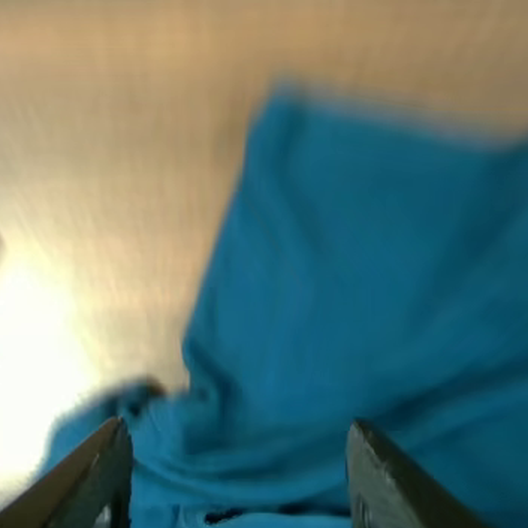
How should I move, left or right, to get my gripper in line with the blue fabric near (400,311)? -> right
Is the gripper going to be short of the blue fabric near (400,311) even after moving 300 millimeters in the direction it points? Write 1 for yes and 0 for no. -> 0
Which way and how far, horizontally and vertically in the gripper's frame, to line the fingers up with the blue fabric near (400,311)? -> right: 81 millimeters, down: 57 millimeters
